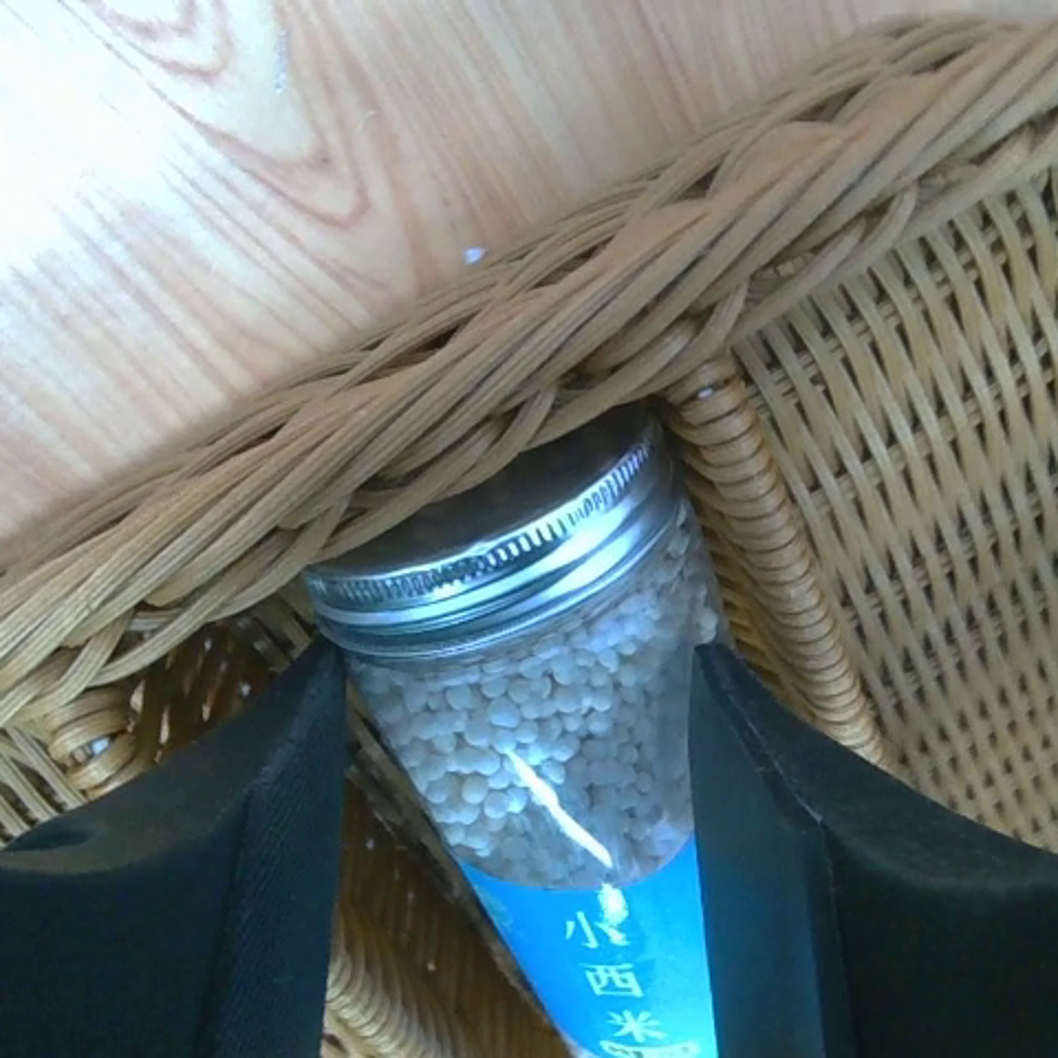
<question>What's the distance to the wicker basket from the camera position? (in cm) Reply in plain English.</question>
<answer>Measured from the camera, the wicker basket is 17.6 cm away.</answer>
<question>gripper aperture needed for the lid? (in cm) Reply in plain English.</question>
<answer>In reality, the lid is 1.9 cm wide.</answer>
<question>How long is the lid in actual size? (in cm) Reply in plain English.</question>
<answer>The real-world length of the lid comes to approximately 5.1 cm.</answer>
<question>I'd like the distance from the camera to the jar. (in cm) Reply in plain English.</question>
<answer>The z-distance from the camera to the jar is 12.3 cm.</answer>
